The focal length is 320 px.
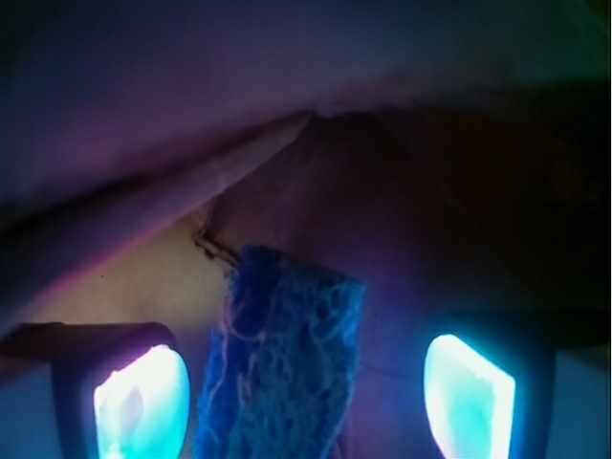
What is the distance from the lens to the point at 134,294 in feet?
0.281

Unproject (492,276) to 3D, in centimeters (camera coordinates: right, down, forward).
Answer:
(4.5, 1.0, 6.9)

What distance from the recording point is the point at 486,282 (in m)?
0.069

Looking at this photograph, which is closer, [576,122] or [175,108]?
[576,122]

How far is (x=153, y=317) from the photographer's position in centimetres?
8.4

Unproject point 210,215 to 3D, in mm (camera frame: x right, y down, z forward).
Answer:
(-21, -5, 85)

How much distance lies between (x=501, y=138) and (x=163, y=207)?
8.9cm

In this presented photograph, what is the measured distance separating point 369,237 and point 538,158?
0.145 feet

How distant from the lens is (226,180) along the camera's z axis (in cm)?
8.5

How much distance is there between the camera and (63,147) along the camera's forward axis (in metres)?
0.095

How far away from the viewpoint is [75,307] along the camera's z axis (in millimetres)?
89

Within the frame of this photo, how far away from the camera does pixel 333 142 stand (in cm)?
8.0

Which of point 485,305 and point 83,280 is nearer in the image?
point 485,305

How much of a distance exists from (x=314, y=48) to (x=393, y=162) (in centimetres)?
3.6

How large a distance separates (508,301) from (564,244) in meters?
0.019

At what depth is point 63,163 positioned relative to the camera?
95mm

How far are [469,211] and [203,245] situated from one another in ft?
0.218

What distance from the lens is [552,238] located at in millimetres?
67

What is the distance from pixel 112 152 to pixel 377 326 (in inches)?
3.51

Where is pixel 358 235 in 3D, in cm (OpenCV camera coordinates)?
(1.6, 0.0, 7.6)
